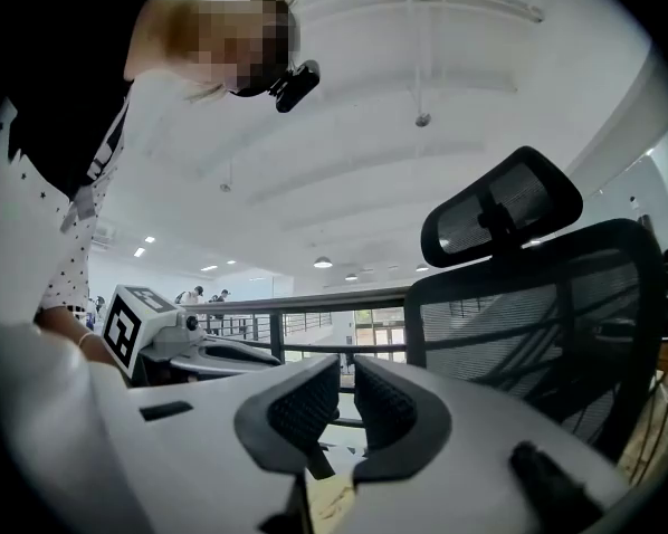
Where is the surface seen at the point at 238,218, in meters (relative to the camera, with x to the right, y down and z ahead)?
(-2.517, -1.279, 4.041)

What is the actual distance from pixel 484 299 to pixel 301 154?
3550mm

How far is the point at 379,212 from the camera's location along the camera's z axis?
15.235 feet

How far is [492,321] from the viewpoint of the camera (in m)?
0.241

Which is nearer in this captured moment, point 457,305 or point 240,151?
point 457,305

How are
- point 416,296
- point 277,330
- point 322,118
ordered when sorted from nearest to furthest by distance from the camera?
point 416,296
point 277,330
point 322,118

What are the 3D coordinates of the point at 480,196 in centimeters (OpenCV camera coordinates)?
(32.8, -16.4, 28.2)

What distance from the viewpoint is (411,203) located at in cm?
422.3

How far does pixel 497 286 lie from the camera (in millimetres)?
247

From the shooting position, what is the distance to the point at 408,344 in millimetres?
399

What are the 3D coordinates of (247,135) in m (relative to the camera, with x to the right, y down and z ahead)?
(-1.460, -2.168, 2.224)

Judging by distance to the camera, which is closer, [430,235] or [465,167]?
[430,235]

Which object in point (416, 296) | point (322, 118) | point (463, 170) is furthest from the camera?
point (463, 170)

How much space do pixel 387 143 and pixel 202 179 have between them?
12.454 feet

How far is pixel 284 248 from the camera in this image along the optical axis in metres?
5.664

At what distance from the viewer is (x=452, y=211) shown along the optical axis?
35.1cm

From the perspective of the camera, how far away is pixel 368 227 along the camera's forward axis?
5347mm

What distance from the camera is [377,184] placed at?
3658 mm

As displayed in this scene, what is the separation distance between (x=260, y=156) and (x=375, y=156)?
2.235 meters

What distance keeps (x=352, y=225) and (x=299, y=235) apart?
183.9 centimetres

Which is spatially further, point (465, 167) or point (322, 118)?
point (465, 167)

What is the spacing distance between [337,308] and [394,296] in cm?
24.0

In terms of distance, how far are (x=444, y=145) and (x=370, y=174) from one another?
1630 mm
